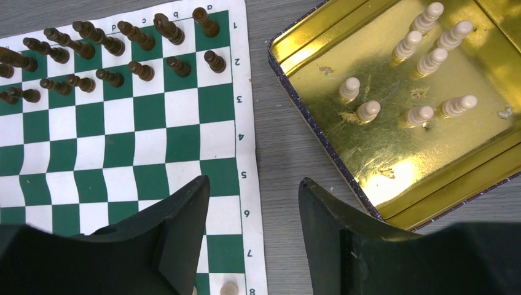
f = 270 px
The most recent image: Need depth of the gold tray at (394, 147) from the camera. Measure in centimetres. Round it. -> roughly 23cm
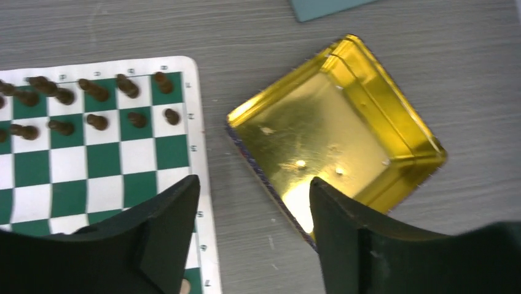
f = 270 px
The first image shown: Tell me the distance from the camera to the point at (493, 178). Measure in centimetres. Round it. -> roughly 18cm
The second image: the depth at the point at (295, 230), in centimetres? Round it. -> roughly 30cm
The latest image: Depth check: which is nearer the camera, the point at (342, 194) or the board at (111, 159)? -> the point at (342, 194)
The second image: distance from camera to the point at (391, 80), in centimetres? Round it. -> roughly 27cm
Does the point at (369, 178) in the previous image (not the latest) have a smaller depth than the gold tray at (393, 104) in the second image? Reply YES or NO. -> YES
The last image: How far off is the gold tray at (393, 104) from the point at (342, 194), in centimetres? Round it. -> roughly 22cm
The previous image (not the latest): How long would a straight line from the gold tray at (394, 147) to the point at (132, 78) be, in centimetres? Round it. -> roughly 27cm
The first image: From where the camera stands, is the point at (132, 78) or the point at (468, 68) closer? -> the point at (468, 68)
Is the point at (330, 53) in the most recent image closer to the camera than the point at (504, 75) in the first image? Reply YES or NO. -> NO
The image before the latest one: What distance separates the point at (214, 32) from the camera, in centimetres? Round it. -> roughly 26cm
